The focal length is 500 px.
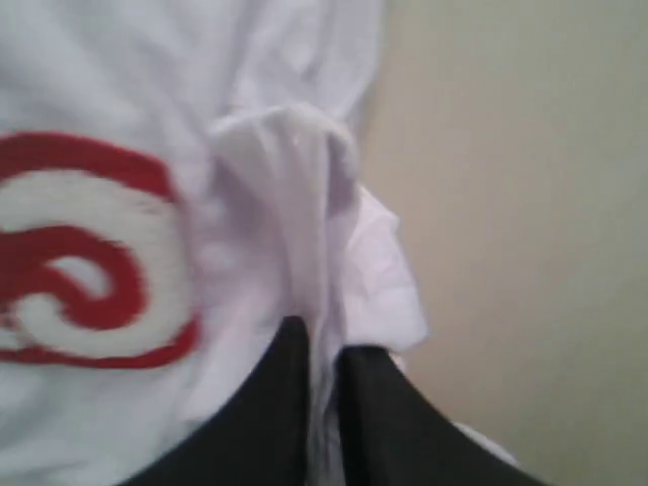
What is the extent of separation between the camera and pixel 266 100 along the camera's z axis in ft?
0.48

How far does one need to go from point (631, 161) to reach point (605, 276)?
0.04 meters

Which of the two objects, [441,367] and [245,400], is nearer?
[245,400]

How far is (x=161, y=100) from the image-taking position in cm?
14.7

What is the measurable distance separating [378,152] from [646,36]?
0.08 metres

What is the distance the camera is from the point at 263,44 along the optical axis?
0.479 feet

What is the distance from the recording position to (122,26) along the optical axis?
143 mm

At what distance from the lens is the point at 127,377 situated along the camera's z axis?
0.16m

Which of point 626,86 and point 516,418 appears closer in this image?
point 626,86

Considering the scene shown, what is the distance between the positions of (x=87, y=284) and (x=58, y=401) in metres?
0.04

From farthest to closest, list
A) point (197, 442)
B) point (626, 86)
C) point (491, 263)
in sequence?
point (491, 263) → point (626, 86) → point (197, 442)

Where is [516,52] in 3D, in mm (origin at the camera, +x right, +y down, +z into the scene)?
(55, -48, 143)

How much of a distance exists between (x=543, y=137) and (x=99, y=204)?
13.6 centimetres

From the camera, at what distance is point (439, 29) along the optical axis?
0.14 m

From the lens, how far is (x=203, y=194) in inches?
5.92

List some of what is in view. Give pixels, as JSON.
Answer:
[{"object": "white T-shirt", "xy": [294, 203]}]

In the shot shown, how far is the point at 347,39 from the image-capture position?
0.15 meters

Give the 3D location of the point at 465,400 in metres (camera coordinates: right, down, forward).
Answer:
(0.059, 0.074, 0.206)
